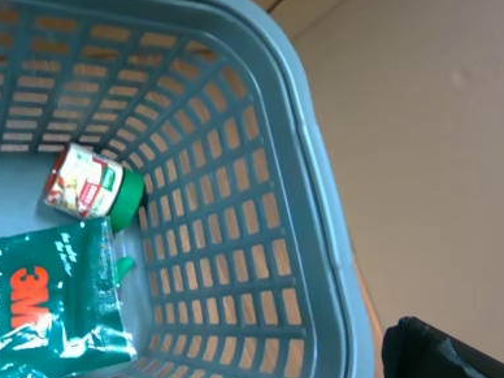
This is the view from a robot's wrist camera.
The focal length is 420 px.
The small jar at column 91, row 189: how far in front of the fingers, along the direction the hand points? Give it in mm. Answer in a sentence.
Counting only the direction the gripper points, the small jar at column 91, row 189 is ahead of the jaw tips by 280 millimetres.
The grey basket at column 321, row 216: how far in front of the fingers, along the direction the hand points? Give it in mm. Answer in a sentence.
Counting only the direction the gripper points, the grey basket at column 321, row 216 is ahead of the jaw tips by 173 millimetres.
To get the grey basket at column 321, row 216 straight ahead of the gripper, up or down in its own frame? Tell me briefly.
Move down.
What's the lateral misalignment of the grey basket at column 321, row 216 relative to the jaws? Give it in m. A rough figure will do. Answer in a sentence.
The TCP must translate sideways to align with the grey basket at column 321, row 216, by 0.09 metres right.
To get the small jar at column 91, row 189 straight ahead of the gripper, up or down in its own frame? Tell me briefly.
The gripper should go down.
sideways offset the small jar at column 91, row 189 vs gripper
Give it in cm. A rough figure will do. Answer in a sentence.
I need to move sideways to line up with the small jar at column 91, row 189, and the move is 9 centimetres left.
